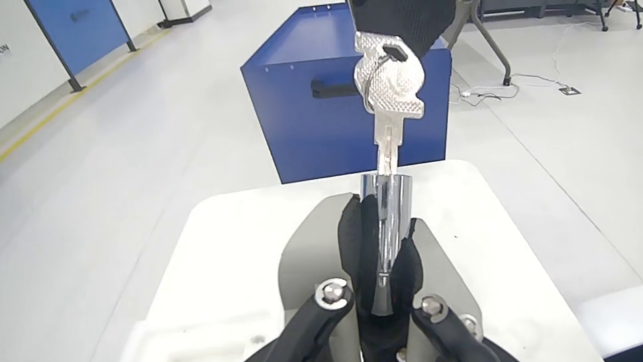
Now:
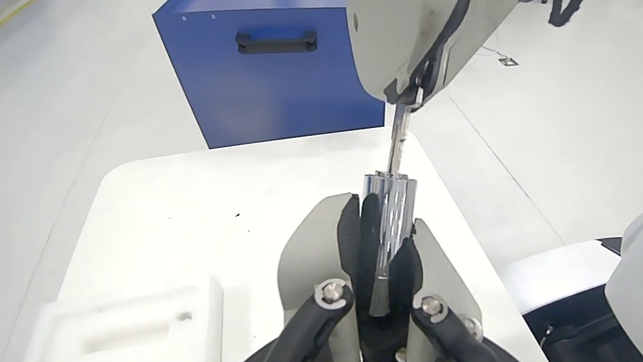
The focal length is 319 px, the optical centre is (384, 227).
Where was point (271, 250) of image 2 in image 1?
hidden
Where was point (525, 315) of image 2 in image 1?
[606, 360]
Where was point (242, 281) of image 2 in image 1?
hidden
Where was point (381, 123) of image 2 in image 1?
[442, 157]
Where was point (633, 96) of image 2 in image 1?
out of view
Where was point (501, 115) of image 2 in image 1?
[564, 145]
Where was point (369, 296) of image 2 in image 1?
moved
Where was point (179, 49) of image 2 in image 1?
[261, 96]
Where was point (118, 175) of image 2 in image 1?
[205, 207]
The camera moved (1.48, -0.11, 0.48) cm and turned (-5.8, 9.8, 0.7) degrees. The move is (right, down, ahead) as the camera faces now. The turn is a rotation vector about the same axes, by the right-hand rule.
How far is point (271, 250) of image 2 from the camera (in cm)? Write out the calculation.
Same point in image 1: hidden, so can't triangulate
Depth: about 47.0 cm
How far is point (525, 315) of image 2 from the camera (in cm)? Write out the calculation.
Same point in image 1: (606, 360)
Lens distortion: too large to triangulate
Depth: about 66.5 cm
